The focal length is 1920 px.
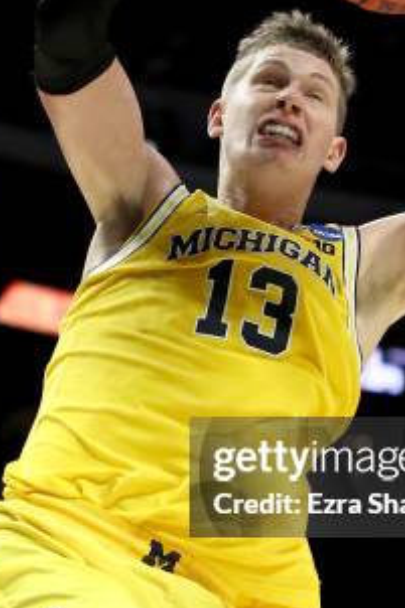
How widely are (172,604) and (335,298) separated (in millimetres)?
805

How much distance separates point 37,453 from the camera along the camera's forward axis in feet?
13.0

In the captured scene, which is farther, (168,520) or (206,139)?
(206,139)

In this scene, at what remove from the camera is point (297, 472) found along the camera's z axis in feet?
13.2

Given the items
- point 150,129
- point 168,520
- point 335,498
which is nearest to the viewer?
point 168,520

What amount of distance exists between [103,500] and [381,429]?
33.2 feet

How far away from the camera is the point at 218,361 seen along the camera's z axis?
3.98 metres

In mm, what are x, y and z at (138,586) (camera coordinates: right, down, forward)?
(-125, 550, 3755)

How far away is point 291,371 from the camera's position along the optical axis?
13.2ft

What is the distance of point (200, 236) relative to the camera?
4.19 m

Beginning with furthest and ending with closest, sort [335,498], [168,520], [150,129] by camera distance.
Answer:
[150,129]
[335,498]
[168,520]

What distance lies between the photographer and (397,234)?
173 inches

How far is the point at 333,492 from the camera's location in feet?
22.2

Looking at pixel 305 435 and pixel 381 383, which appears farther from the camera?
pixel 381 383

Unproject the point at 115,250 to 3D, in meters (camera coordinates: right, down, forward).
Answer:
(-0.19, -0.12, 4.23)

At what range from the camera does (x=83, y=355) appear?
4064mm

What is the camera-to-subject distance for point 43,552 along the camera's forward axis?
12.3 ft

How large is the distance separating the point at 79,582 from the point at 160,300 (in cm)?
71

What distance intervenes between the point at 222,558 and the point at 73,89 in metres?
1.02

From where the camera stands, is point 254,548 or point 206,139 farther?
point 206,139

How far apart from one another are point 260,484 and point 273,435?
4.1 inches

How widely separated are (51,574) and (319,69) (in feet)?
4.74

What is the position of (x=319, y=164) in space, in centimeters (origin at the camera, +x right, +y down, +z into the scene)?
(27, -33, 449)
